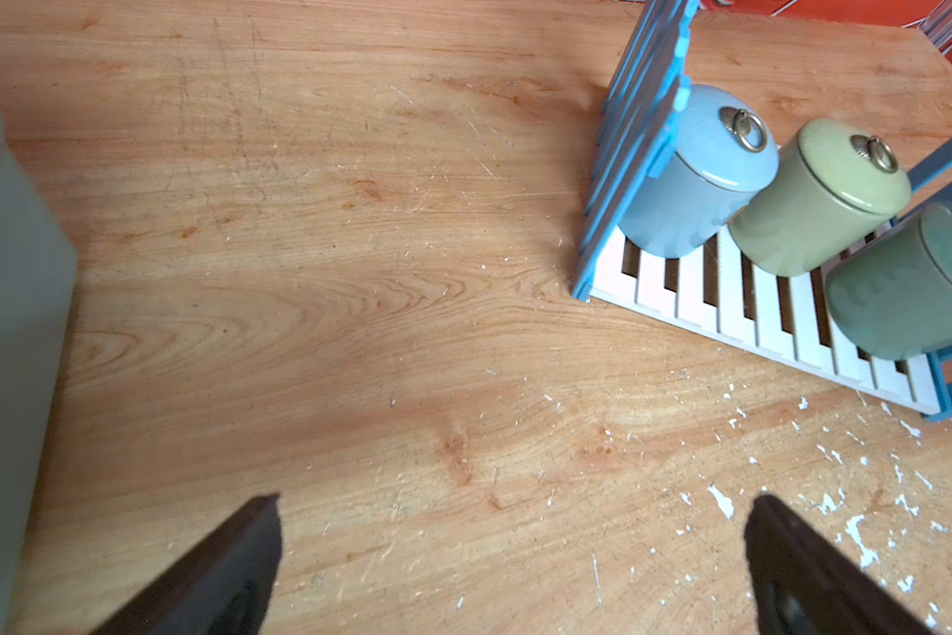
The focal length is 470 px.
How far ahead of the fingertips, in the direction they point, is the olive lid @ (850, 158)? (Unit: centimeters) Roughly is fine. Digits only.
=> 24
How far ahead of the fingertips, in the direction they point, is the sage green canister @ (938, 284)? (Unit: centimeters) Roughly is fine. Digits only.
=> 19
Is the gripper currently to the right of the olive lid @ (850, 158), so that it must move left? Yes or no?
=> No.
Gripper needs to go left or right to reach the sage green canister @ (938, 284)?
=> right
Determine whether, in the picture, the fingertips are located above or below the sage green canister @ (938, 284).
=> Below.
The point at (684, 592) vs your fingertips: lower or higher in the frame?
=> Lower.
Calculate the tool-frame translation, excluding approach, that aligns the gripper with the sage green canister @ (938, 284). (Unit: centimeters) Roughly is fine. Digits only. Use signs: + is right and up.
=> [27, -6]
